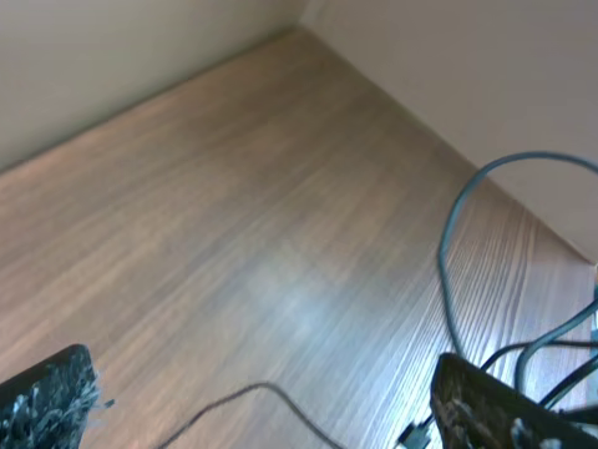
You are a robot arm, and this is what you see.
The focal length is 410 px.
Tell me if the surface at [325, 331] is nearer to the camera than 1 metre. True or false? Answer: true
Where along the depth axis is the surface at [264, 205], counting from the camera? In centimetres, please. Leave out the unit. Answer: 57.4
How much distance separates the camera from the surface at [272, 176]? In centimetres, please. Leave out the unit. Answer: 60.7
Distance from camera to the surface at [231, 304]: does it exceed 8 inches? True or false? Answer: true
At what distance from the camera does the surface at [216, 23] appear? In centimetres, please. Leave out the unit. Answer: 62.5
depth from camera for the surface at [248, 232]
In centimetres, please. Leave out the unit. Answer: 53.8
